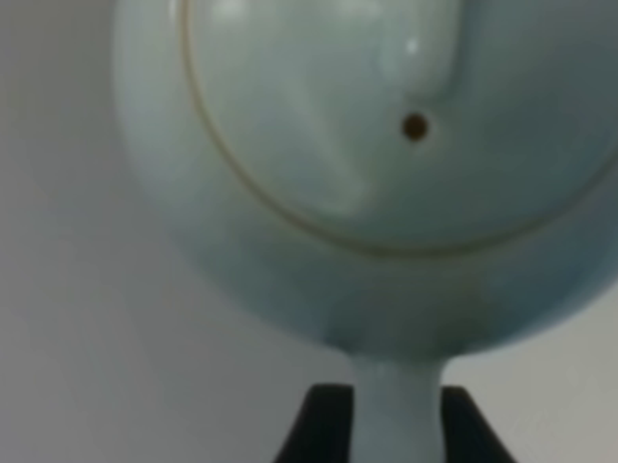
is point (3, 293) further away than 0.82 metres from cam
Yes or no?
no
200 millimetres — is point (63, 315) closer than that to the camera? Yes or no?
no
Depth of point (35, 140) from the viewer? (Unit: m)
about 0.431 metres
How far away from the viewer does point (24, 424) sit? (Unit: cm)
about 44.4 centimetres
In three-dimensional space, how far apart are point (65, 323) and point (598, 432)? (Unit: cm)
about 24.1 centimetres
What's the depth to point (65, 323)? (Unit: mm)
about 444 millimetres
